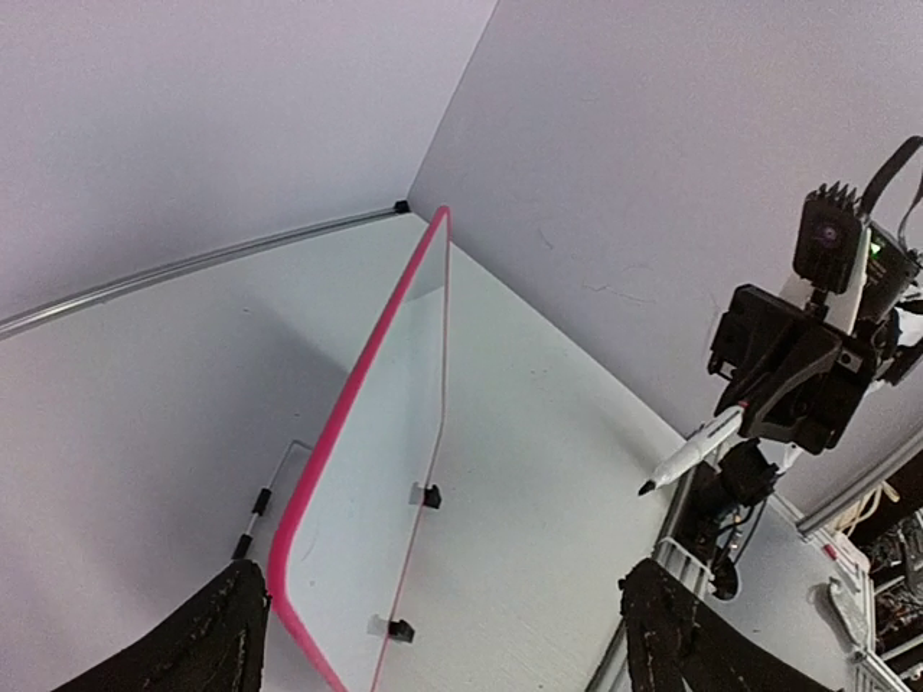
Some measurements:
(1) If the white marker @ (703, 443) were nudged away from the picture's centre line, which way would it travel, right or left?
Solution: right
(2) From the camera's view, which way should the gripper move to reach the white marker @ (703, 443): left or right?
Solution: right
